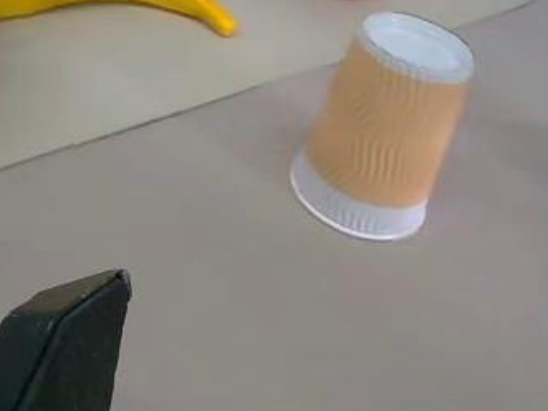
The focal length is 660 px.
<question>What's the range from the camera to the spot at pixel (194, 100)?
(A) 365 mm
(B) 183 mm
(C) 516 mm
(D) 258 mm</question>
<answer>(A) 365 mm</answer>
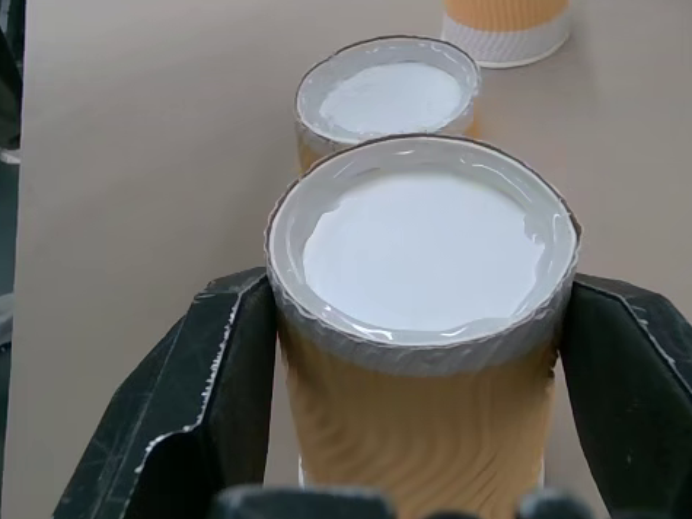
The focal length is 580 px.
<question>What's the range from the camera to the spot at pixel (391, 232)?
(A) 175 mm
(B) 102 mm</question>
<answer>(B) 102 mm</answer>
